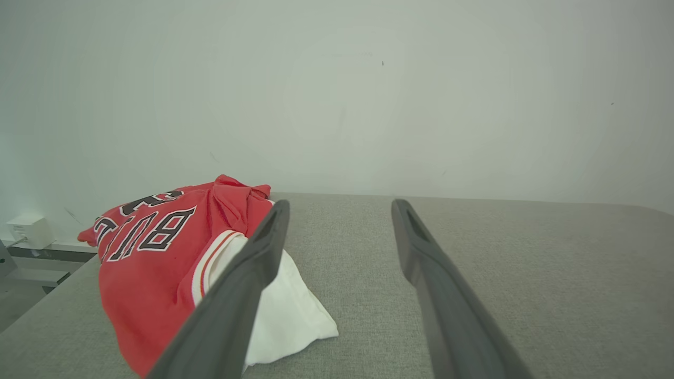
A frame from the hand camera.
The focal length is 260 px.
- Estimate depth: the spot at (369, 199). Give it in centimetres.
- 46.8cm
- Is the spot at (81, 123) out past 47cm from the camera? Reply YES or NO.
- YES
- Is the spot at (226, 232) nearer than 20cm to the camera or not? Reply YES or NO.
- NO
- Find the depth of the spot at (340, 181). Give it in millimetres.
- 658mm
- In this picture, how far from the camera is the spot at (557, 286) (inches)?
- 10.9in
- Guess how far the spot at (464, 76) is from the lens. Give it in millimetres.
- 562mm
